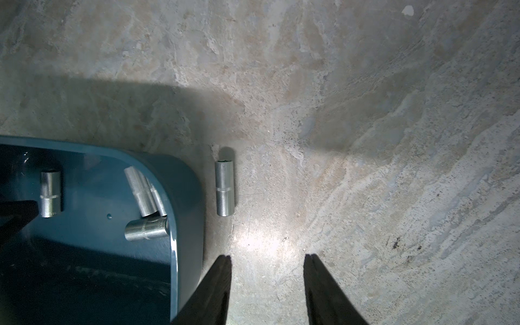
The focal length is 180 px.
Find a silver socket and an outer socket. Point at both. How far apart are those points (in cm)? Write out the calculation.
Silver socket: at (49, 176), depth ≈ 18.4 cm
Outer socket: at (224, 181), depth ≈ 17.0 cm
Gap in the image plane ≈ 18.1 cm
Depth gap = 18.4 - 17.0 = 1.4 cm
Distance = sqrt(gap in the image plane^2 + depth gap^2) = sqrt(18.1^2 + 1.4^2) = 18.2 cm
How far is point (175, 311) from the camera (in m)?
0.123
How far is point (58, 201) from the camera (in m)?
0.193
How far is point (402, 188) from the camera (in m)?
0.157
